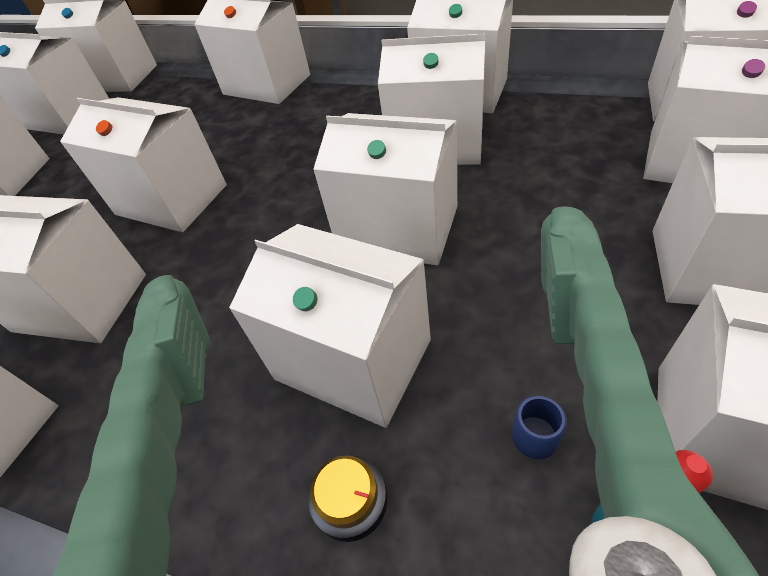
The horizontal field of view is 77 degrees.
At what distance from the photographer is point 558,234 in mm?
153

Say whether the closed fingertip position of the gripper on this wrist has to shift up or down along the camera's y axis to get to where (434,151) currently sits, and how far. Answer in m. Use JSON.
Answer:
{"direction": "up", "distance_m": 0.226}

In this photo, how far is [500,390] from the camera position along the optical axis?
76.9 centimetres

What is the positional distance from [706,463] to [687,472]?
0.020 m

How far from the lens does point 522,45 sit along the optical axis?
1323 millimetres

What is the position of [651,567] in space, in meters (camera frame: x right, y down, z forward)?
(0.035, 0.037, 0.063)

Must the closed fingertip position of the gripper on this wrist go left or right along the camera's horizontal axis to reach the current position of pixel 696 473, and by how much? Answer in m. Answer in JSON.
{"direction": "right", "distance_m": 0.281}

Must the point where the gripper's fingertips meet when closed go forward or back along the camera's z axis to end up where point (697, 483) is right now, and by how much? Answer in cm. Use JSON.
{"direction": "forward", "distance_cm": 24.7}

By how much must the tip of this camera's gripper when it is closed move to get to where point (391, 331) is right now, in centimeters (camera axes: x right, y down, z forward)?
(1.6, 6.2, 46.9)

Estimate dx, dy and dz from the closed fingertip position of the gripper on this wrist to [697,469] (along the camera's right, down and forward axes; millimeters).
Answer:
(283, 163, 246)

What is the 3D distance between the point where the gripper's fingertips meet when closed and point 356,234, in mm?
782

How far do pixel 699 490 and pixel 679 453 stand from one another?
33mm

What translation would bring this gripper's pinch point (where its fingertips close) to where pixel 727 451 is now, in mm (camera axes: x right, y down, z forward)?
(398, 189, 370)

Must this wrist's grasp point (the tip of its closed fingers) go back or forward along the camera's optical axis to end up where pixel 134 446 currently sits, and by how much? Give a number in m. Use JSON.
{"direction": "back", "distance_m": 0.071}

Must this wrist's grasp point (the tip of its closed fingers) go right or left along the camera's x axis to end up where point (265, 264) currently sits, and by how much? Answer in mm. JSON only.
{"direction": "left", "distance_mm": 161}

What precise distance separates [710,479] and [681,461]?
0.027 m

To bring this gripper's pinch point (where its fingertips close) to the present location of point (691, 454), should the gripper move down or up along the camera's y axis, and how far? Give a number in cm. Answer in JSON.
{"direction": "down", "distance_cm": 15.3}

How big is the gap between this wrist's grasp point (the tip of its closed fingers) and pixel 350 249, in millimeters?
524

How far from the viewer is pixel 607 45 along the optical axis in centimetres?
125.9

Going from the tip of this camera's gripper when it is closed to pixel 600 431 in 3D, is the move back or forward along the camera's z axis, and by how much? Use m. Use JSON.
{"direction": "back", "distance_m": 0.085}
